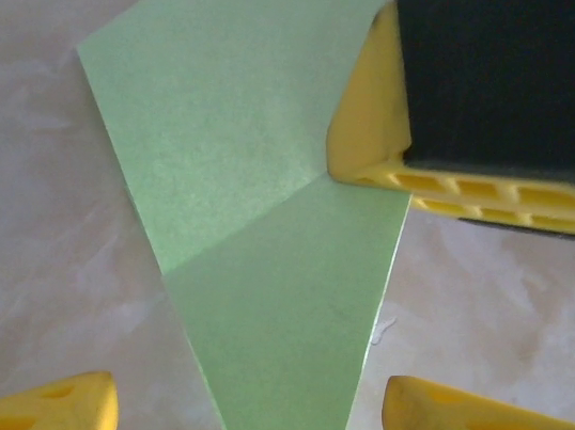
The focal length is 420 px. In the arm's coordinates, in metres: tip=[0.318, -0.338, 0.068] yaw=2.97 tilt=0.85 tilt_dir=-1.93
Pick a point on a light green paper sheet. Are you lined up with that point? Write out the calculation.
Light green paper sheet: pixel (291, 339)
Where the gripper would land if lowered straight down: (238, 397)
Error right in the picture: about 0.013 m
Error up in the picture: about 0.014 m
Picture right, in the arm's axes = (cos(yaw), sin(yaw)) = (cos(2.97), sin(2.97)) = (-0.985, 0.171)
Picture up, in the arm's axes = (-sin(yaw), cos(yaw)) = (-0.171, -0.985)
Move = error right * picture right + error up * picture up = 0.013 * (-0.985, 0.171) + 0.014 * (-0.171, -0.985) = (-0.015, -0.012) m
Goal = tip + move = (0.318, -0.338) + (-0.015, -0.012) = (0.303, -0.350) m
Distance to move = sqrt((-0.015)^2 + (-0.012)^2) = 0.019 m
Lined up (within 0.02 m)? 0.019 < 0.02, so yes
